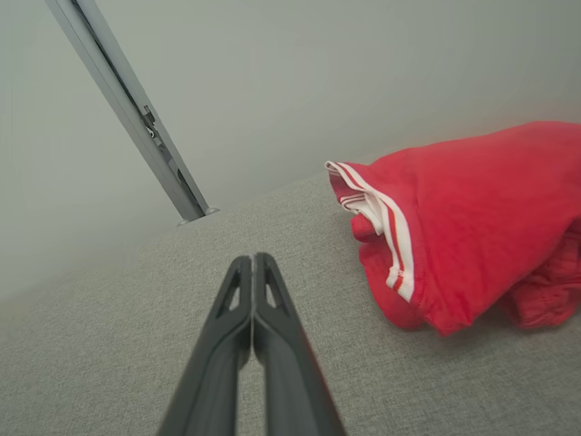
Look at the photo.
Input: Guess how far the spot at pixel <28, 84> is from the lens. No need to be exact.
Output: around 61 cm
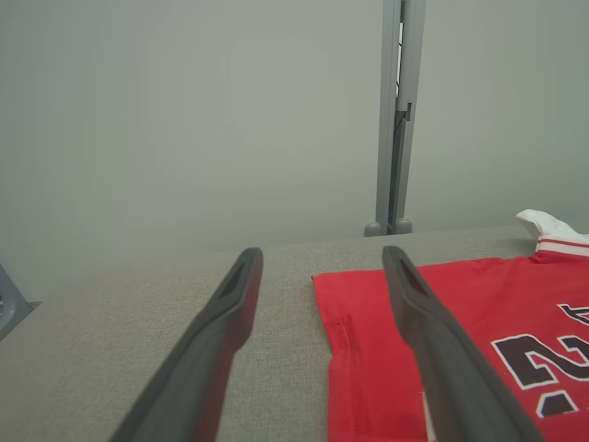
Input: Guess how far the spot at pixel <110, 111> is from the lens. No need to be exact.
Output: around 61 cm
